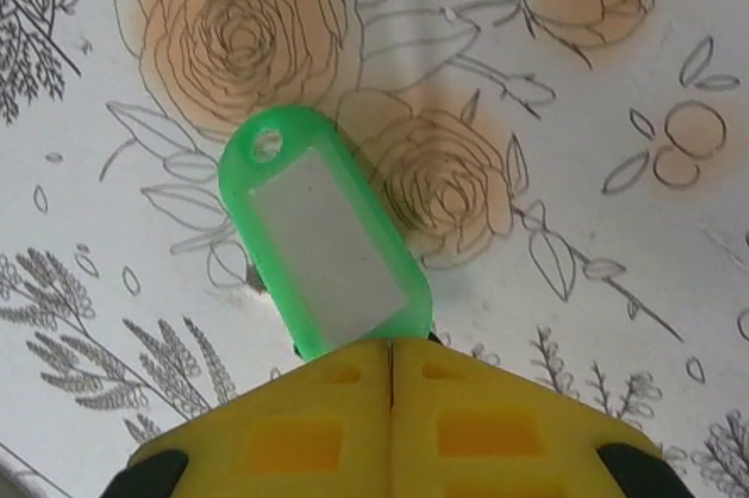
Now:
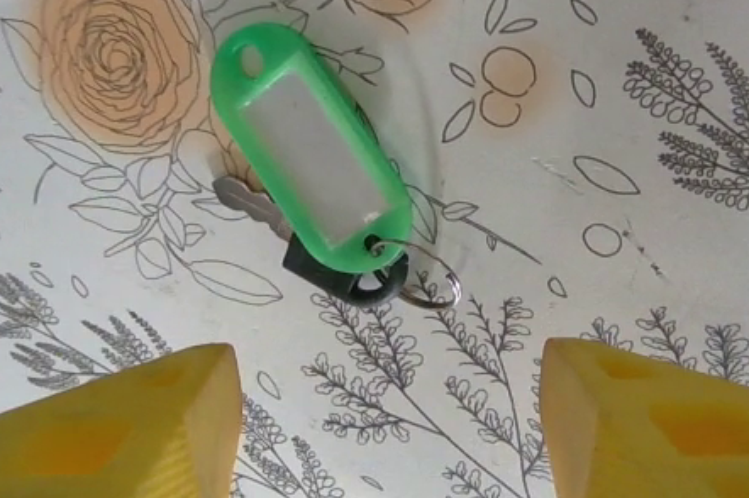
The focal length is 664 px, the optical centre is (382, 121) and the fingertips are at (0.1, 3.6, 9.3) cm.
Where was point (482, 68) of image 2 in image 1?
[665, 121]
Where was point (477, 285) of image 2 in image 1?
[604, 353]
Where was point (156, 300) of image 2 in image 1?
[220, 311]
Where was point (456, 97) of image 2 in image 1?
[629, 146]
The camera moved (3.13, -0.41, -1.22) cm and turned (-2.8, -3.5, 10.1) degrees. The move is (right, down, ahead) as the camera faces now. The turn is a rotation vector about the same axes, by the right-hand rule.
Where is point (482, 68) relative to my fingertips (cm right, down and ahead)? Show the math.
Match in image 1: (665, 121)
Lens distortion: small
Corrected for the turn = (665, 121) rotated by (2.8, 3.5, -10.1) degrees = (708, 33)
Disparity in x = 708 - 482 = 226 px
Pixels from centre = 708 - 382 = 326 px
Depth = (focal length * move right - pixels from centre * move ahead) / disparity = (664 * 3.13 - 326 * (-1.22)) / 226 = (2078.32 - (-397.72)) / 226 = 2476.04 / 226 = 11.0 cm
Right of the camera = (x - centre x) * depth / focal length = (482 - 382) * 11.0 / 664 = 1.7 cm
Down from the camera = (y - centre y) * depth / focal length = (68 - 121) * 11.0 / 664 = -0.9 cm
From the fingertips = (right, down, depth) - fingertips = (1.7, -0.9, 11.0) - (0.1, 3.6, 9.3) = (1.6, -4.5, 1.7) cm
Between the fingers? no
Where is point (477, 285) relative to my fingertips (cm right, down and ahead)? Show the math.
Match in image 1: (604, 353)
Lens distortion: small
Corrected for the turn = (604, 353) rotated by (2.8, 3.5, -10.1) degrees = (681, 276)
Disparity in x = 681 - 477 = 204 px
Pixels from centre = 681 - 382 = 299 px
Depth = (focal length * move right - pixels from centre * move ahead) / disparity = (664 * 3.13 - 299 * (-1.22)) / 204 = (2078.32 - (-364.78)) / 204 = 2443.1 / 204 = 12.0 cm
Right of the camera = (x - centre x) * depth / focal length = (477 - 382) * 12.0 / 664 = 1.7 cm
Down from the camera = (y - centre y) * depth / focal length = (285 - 121) * 12.0 / 664 = 3.0 cm
From the fingertips = (right, down, depth) - fingertips = (1.7, 3.0, 12.0) - (0.1, 3.6, 9.3) = (1.6, -0.6, 2.7) cm
Between the fingers? no
